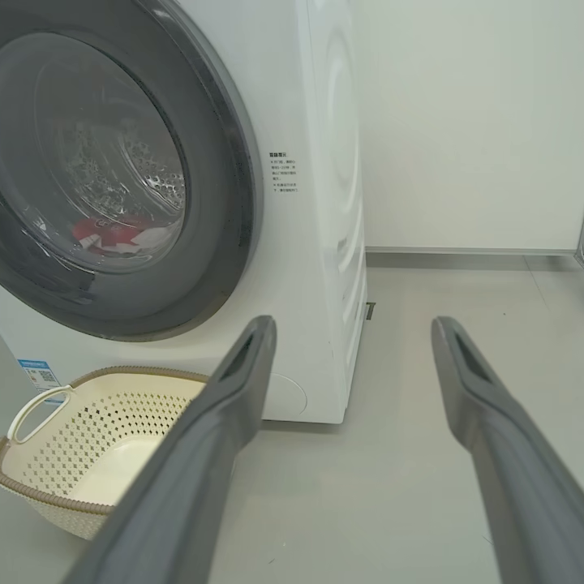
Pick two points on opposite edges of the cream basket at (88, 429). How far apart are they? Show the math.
Real span ≈ 23.5 cm
Endpoints: (33, 505), (135, 367)
Span in the image = √((135 - 33)² + (505 - 367)²) = 172 px
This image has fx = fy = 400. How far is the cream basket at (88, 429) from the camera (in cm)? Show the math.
Distance from the camera = focal length × real span / span in the image = 400 × 23.5 / 172 = 54.7 cm
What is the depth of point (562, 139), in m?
0.854
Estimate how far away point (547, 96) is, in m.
0.814
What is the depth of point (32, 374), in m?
0.702
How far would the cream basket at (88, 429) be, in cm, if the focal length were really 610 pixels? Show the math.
Distance from the camera = focal length × real span / span in the image = 610 × 23.5 / 172 = 83.3 cm
